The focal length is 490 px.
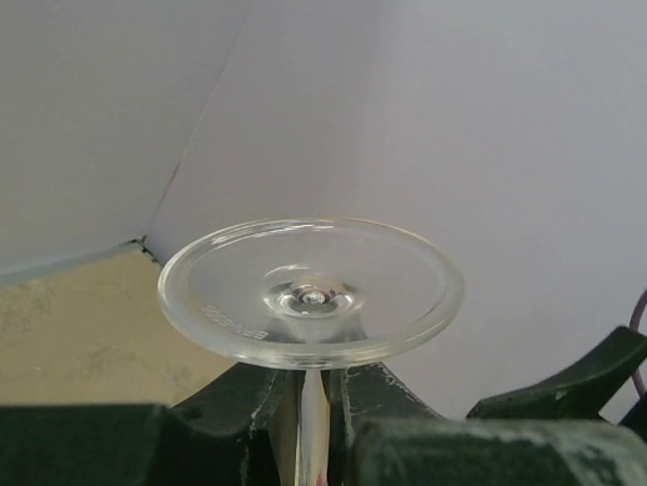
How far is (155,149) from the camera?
821 millimetres

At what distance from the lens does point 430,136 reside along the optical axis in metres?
0.681

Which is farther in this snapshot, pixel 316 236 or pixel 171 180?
pixel 171 180

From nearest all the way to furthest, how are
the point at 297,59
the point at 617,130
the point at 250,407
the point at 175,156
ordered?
the point at 250,407, the point at 617,130, the point at 297,59, the point at 175,156

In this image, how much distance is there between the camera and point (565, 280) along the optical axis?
0.637m

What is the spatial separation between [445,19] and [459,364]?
0.493 meters

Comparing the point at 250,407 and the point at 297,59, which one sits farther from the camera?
the point at 297,59

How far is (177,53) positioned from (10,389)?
0.498 meters

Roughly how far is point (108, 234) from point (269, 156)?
322 mm

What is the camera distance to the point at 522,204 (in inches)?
25.32

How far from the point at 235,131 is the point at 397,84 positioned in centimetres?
29.4

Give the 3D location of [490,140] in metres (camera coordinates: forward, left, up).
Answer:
(0.646, -0.226, 0.139)

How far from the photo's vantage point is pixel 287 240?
128 mm

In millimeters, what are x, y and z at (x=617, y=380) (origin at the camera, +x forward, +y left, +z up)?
(255, -160, -75)

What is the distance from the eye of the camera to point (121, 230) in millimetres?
895

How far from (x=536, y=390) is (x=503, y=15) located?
0.533 metres

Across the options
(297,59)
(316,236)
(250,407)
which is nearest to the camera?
(250,407)

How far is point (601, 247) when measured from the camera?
0.610 m

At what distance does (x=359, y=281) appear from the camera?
0.364 feet

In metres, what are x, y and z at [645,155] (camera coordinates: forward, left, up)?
(0.568, -0.392, 0.107)

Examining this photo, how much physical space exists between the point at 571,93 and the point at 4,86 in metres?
0.668

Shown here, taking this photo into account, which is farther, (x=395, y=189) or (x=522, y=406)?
(x=395, y=189)

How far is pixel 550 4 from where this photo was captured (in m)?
0.581
